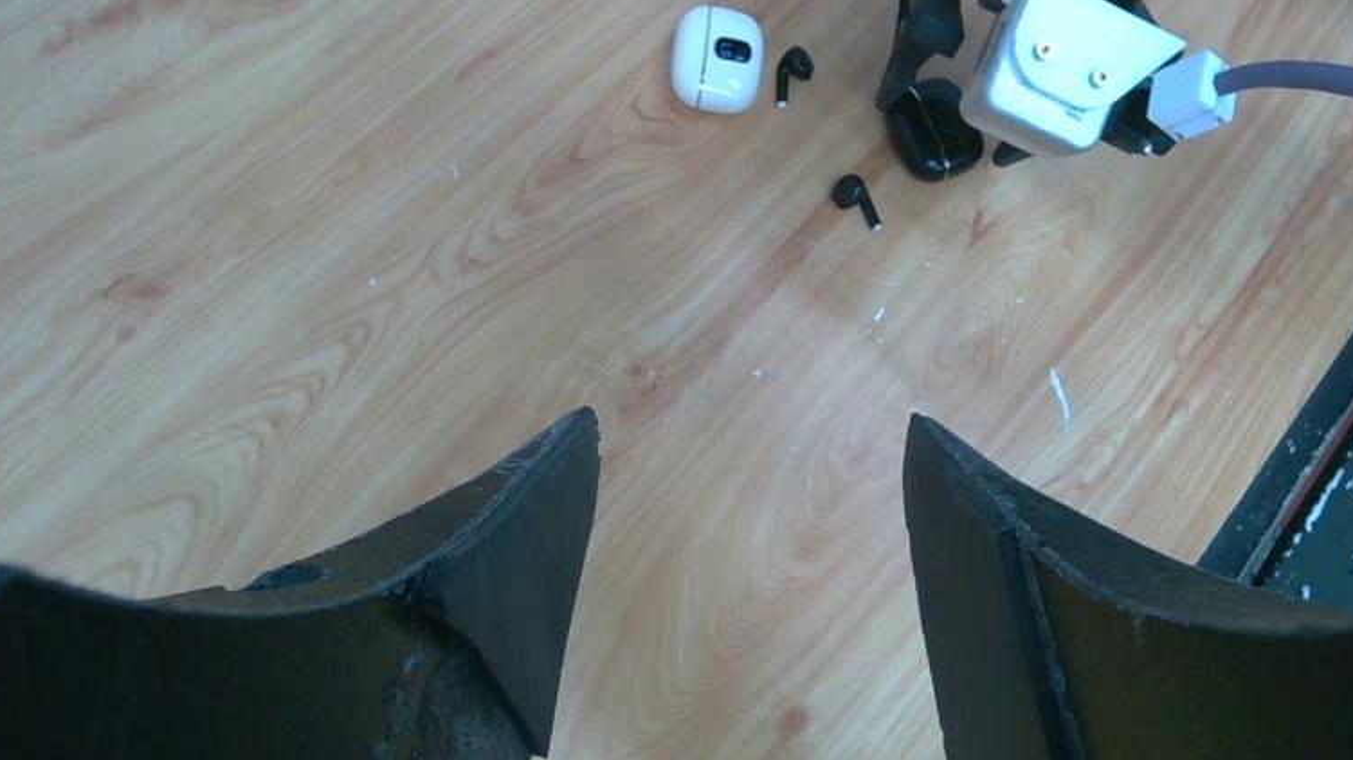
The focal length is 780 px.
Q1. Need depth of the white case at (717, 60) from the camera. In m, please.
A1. 0.381

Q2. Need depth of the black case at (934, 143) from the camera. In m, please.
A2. 0.395

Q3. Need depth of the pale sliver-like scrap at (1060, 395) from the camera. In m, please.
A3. 0.408

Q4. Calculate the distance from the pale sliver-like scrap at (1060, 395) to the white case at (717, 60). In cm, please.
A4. 24.5

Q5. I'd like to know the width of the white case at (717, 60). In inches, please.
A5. 1.8

